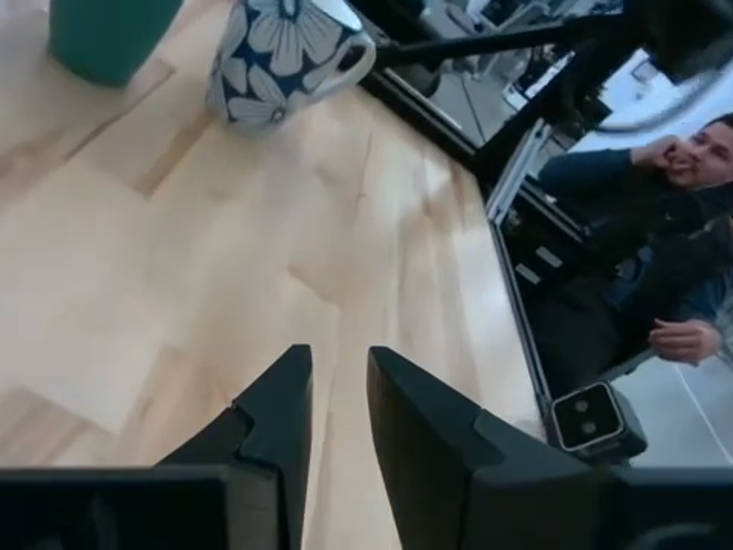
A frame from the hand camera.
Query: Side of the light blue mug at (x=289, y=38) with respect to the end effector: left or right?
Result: Left, no doubt.
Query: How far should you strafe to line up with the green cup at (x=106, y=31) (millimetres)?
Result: About 120 mm to the left.
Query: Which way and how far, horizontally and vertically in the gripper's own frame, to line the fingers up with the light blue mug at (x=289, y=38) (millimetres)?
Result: Go 15 mm to the left and 94 mm up.
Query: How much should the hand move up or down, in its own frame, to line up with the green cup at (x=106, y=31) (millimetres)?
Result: For the arm to point straight at the green cup at (x=106, y=31), its up/down shift in the gripper frame is 94 mm up.
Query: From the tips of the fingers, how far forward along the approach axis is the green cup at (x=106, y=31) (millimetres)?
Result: About 216 mm along the axis.
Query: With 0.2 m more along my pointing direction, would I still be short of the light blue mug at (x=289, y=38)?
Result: yes
